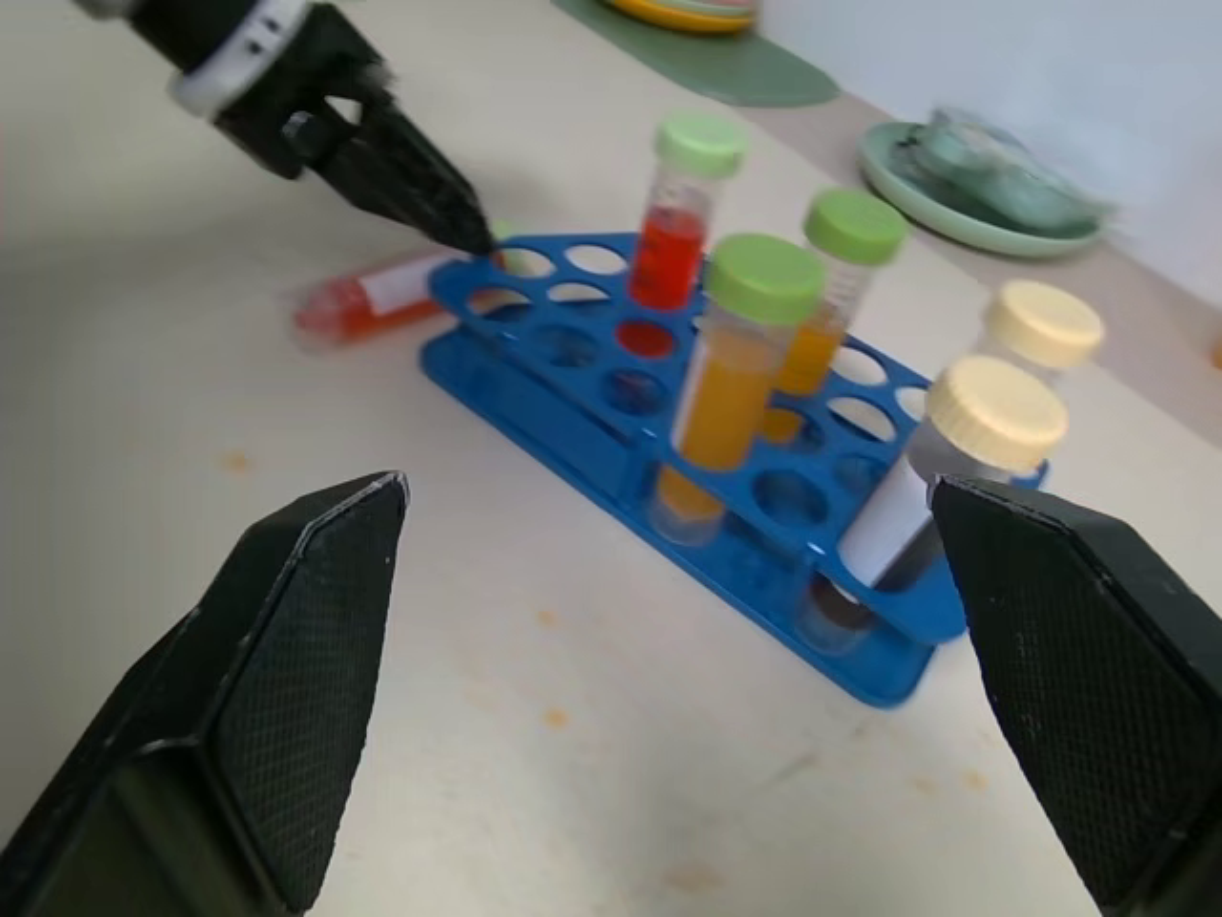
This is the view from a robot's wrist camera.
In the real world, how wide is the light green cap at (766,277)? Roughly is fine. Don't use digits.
Three centimetres

